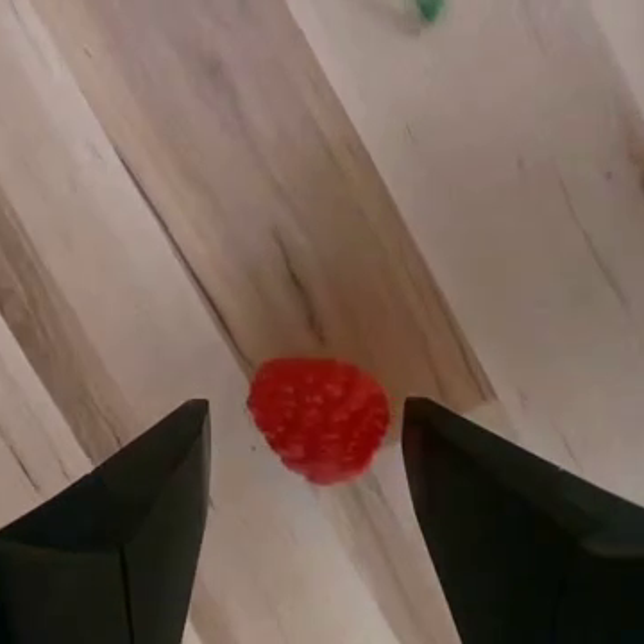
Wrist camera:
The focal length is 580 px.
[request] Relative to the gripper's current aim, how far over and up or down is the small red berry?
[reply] 1 mm right / 3 mm up
